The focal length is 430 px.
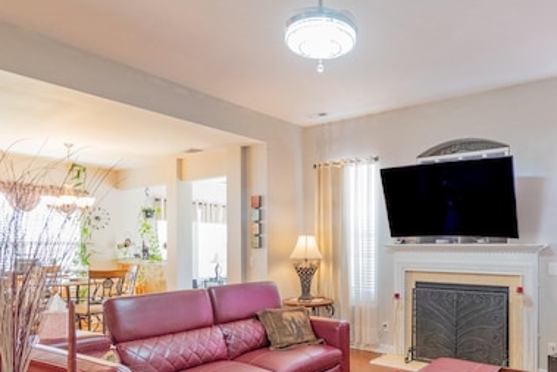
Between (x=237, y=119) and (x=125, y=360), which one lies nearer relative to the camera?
(x=125, y=360)

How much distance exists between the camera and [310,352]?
330 cm

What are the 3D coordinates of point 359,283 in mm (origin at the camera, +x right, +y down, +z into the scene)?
(1001, 1195, 5036)

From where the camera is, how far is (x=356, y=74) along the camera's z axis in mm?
3959

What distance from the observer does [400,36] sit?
3.22m

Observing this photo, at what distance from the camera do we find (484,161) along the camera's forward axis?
3.88m

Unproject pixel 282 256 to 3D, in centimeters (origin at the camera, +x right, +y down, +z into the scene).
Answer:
(7, 91, 537)

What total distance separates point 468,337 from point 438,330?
312 millimetres

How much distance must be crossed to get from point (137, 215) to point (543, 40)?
23.5 ft

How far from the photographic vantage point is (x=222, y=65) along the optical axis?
3903 millimetres

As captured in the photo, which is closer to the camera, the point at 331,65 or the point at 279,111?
the point at 331,65

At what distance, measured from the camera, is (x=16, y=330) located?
1073 millimetres

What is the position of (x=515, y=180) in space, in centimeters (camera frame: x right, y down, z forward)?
(231, -6, 392)

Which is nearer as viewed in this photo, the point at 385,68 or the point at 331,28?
the point at 331,28

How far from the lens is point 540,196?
3815 millimetres

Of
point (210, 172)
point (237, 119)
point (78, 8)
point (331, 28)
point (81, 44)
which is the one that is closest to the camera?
point (331, 28)

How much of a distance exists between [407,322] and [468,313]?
706 millimetres

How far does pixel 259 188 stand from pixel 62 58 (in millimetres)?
2445

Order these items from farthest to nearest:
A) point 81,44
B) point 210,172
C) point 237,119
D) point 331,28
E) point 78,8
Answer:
point 210,172 > point 237,119 > point 81,44 > point 78,8 > point 331,28

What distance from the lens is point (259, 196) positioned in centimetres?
535

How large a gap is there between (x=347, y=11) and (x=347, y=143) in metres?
2.59

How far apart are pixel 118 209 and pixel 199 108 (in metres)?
4.45

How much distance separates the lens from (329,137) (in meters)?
5.60
